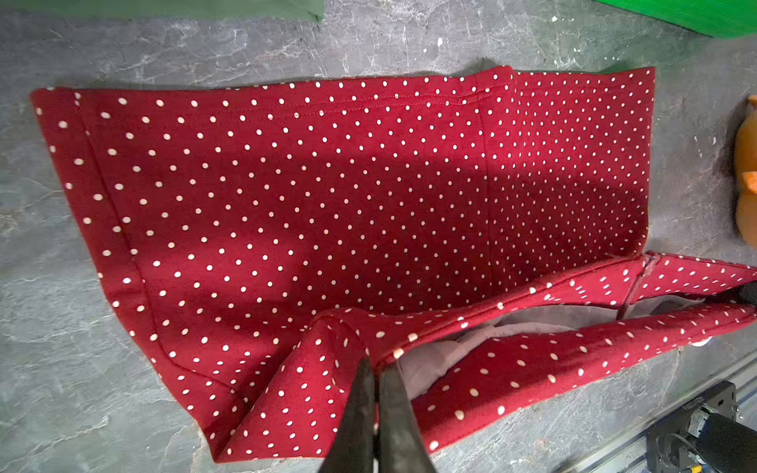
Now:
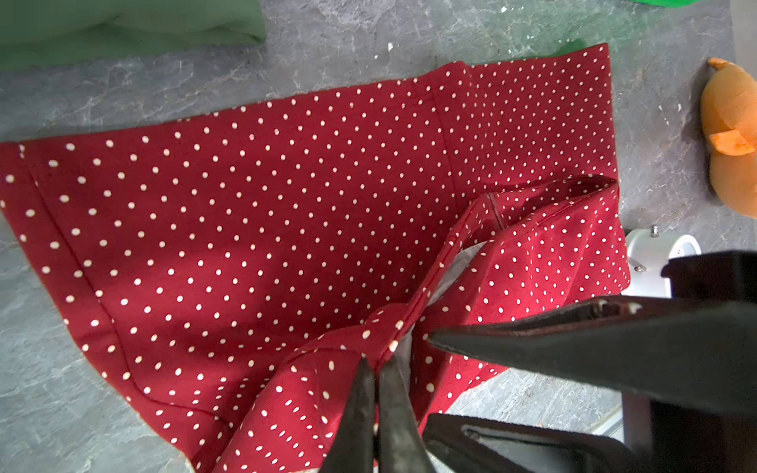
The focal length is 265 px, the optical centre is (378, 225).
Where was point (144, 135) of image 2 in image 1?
[193, 99]
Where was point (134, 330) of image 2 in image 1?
[163, 293]
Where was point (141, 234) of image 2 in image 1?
[179, 198]
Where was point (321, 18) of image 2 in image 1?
[376, 5]
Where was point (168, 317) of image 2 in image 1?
[196, 284]
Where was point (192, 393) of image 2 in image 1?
[215, 363]
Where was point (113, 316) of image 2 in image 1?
[144, 276]
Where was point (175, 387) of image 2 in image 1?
[199, 355]
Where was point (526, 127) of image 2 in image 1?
[563, 142]
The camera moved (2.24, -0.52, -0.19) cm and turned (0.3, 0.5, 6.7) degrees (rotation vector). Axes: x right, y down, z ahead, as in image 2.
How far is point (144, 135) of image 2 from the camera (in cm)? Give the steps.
In image 1: (193, 99)
Lens distortion: small
Without the rotation = (193, 99) rotated by (-0.3, -0.5, -6.7) degrees = (177, 123)
Shift in x = 177 - 144 = 33 px
Pixels from centre = 177 - 378 = -201 px
Depth = (focal length * move right - pixels from centre * move ahead) / shift = (265 * 2.24 - (-201) * (-0.19)) / 33 = (593.6 - 38.19) / 33 = 555.41 / 33 = 16.8 cm
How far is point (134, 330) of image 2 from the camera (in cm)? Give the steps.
In image 1: (163, 293)
Lens distortion: small
Without the rotation = (163, 293) rotated by (-0.3, -0.5, -6.7) degrees = (168, 320)
Shift in x = 168 - 134 = 34 px
Pixels from centre = 168 - 378 = -210 px
Depth = (focal length * move right - pixels from centre * move ahead) / shift = (265 * 2.24 - (-210) * (-0.19)) / 34 = (593.6 - 39.9) / 34 = 553.7 / 34 = 16.3 cm
